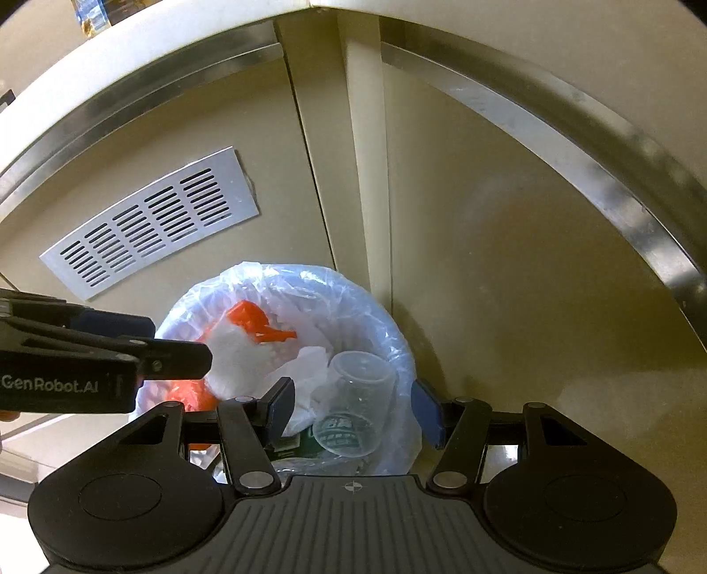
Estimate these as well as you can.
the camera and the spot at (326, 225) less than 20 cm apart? No.
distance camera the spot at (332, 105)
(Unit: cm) 24.3 cm.
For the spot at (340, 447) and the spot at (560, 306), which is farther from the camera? The spot at (340, 447).
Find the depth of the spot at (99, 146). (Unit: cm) 18.2 cm.
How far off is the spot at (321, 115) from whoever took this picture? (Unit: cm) 24.7 cm.
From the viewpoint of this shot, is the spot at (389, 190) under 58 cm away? Yes.
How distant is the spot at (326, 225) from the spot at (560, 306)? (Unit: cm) 27.8 cm.
